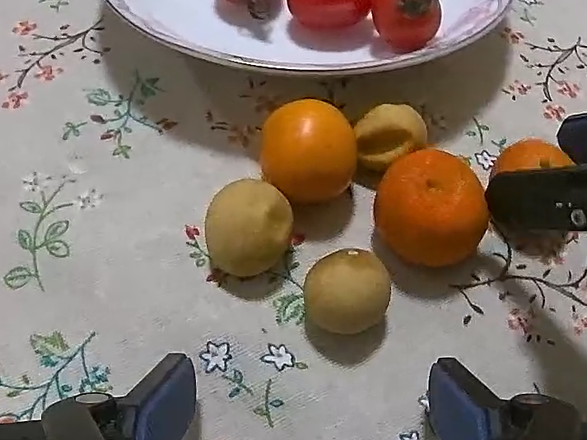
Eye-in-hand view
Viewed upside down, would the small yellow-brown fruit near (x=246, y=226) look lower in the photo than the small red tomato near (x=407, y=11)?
No
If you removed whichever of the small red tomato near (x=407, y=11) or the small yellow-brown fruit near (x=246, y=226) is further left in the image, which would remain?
The small red tomato
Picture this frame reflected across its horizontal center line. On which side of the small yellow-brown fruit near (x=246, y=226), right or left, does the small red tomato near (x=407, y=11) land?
Right
